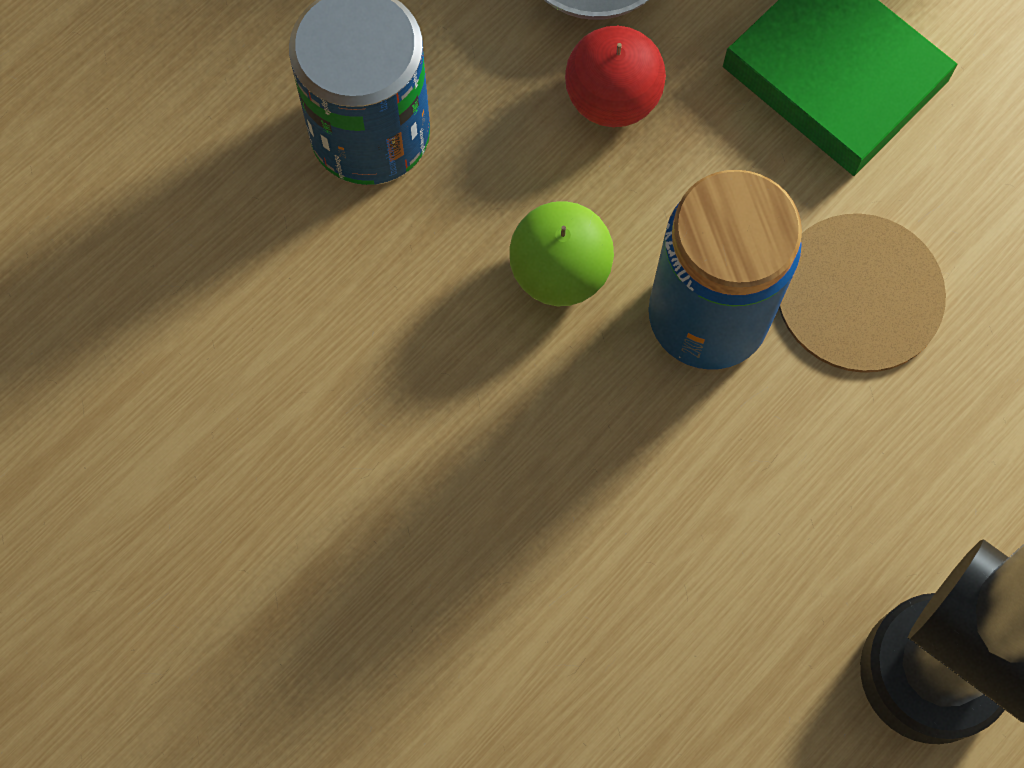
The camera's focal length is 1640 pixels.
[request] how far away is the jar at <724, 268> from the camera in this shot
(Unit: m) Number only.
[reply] 0.845
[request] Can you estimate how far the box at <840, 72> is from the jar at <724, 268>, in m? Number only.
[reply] 0.223
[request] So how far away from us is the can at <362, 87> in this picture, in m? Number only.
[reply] 0.900
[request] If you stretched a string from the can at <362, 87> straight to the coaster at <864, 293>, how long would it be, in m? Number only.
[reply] 0.320
